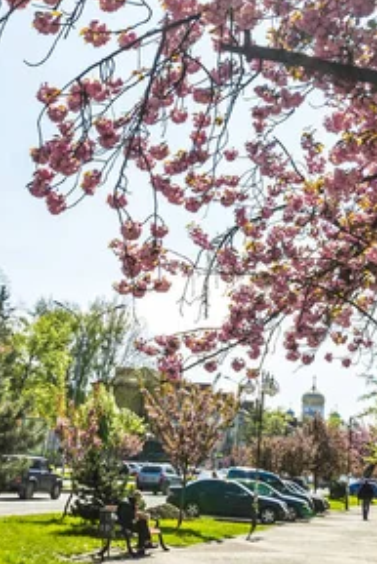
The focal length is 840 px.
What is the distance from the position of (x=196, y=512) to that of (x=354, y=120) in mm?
24660

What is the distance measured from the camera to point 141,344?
1286 centimetres

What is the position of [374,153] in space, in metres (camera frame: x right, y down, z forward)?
(1.86, -1.29, 8.22)

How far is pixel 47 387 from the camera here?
5666 cm

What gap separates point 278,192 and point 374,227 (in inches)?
69.0

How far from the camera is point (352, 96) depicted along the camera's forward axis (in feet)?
22.6

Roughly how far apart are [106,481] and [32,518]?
3.14 metres

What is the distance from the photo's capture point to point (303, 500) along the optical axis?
38.1 meters

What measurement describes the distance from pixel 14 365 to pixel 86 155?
1083 cm

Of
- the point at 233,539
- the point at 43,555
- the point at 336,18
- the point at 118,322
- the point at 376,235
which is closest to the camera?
the point at 336,18

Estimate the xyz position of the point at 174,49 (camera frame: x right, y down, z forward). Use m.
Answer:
(-0.11, -1.81, 6.43)

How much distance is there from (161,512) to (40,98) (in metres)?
22.5

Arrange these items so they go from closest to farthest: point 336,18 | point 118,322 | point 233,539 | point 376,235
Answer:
point 336,18 < point 376,235 < point 233,539 < point 118,322

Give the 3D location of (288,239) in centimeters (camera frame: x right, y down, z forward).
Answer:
(135, -59, 1128)

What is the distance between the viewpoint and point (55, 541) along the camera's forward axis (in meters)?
20.2

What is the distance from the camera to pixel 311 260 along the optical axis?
1116 cm

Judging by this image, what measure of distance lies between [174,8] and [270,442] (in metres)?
52.8

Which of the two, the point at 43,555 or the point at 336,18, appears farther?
the point at 43,555

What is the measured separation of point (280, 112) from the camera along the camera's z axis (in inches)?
327

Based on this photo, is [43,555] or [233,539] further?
[233,539]

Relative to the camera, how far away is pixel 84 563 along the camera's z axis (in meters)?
17.2

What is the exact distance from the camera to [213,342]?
1247cm

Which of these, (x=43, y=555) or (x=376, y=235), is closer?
(x=376, y=235)
